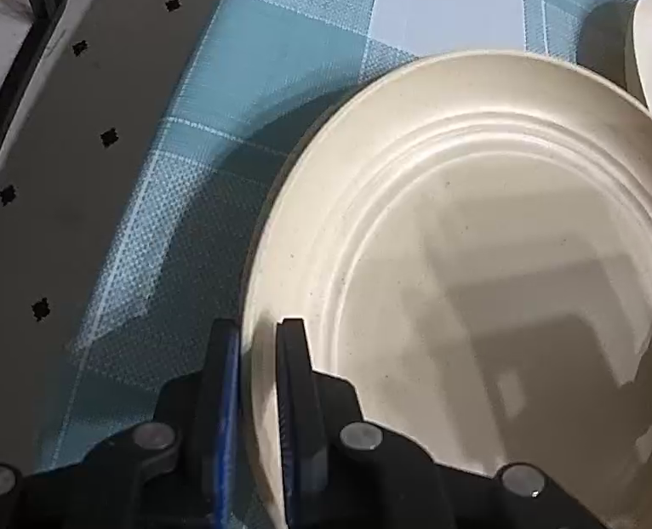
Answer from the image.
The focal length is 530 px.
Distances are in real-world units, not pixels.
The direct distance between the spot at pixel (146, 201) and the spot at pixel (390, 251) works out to 7.6 cm.
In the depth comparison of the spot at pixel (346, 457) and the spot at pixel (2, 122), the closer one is the spot at pixel (346, 457).
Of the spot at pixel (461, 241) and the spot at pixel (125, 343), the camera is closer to the spot at pixel (125, 343).
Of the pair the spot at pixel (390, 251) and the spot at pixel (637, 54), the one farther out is the spot at pixel (637, 54).
